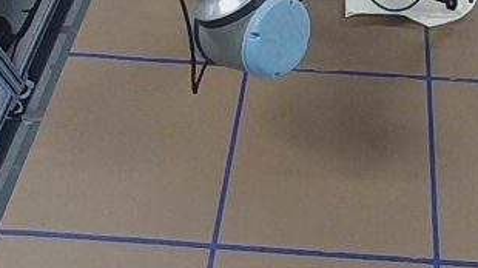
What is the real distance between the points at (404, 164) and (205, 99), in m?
0.436
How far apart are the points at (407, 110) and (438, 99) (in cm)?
7.2
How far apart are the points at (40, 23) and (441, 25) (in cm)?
172.1
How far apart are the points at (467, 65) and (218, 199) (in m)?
0.611
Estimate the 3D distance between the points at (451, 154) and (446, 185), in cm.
7.0
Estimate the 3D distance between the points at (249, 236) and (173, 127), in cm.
28.8
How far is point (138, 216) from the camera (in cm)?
105.9
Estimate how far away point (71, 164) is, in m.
1.118
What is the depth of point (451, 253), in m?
1.015
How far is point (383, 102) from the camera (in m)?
1.205
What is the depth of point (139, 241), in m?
1.029
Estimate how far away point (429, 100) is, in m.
1.204
